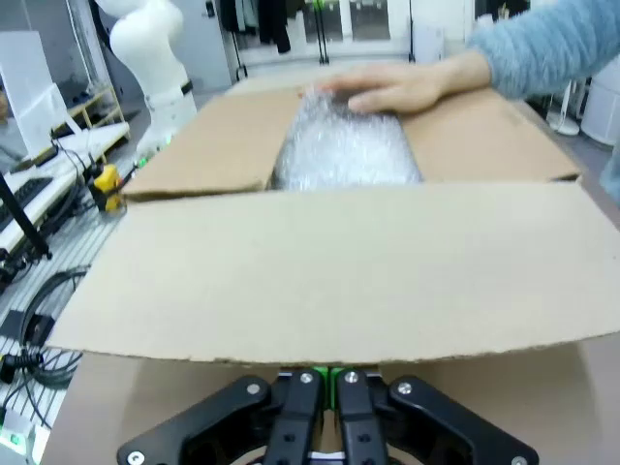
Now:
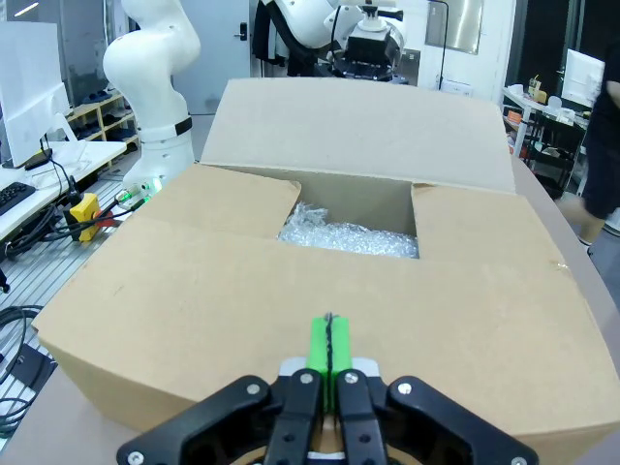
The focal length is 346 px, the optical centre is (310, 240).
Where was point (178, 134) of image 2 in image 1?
[184, 94]
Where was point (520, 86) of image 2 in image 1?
[490, 16]
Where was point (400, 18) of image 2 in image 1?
out of view
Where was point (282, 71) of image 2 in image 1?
[254, 39]
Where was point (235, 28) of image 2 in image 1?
[202, 8]
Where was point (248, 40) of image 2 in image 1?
[216, 16]
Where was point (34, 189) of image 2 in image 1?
[51, 178]
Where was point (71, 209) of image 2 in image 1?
[95, 181]
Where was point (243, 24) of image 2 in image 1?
[209, 3]
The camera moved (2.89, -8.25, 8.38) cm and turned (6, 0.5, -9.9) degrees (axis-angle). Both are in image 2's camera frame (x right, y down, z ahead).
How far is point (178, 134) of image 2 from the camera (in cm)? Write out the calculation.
Match in image 1: (184, 94)
Lens distortion: too large to triangulate
Depth by eye ≈ 63.9 cm
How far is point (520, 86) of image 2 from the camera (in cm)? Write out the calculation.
Match in image 1: (490, 16)
Lens distortion: too large to triangulate
Depth by eye ≈ 262.3 cm
